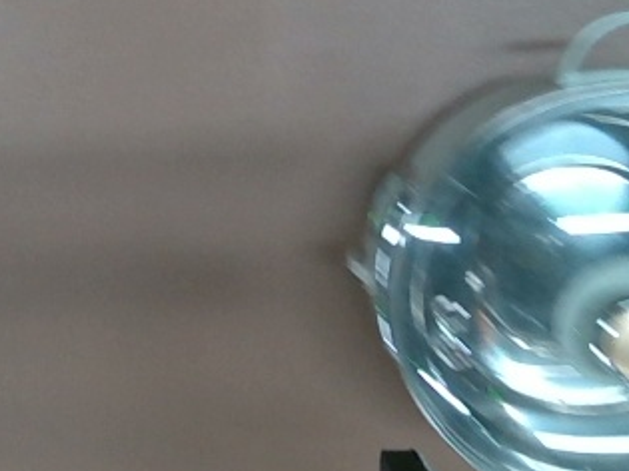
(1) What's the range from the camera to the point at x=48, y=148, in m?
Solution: The point at x=48, y=148 sits about 0.58 meters away.
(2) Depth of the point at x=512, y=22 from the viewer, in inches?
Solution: That's 21 inches.
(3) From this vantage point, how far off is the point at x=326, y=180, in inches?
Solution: Maybe 22 inches.
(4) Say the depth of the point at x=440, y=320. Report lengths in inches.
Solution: Approximately 19 inches.
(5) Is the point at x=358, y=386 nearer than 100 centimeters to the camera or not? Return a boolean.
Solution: True
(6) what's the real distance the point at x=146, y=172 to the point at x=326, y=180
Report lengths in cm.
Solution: approx 14 centimeters
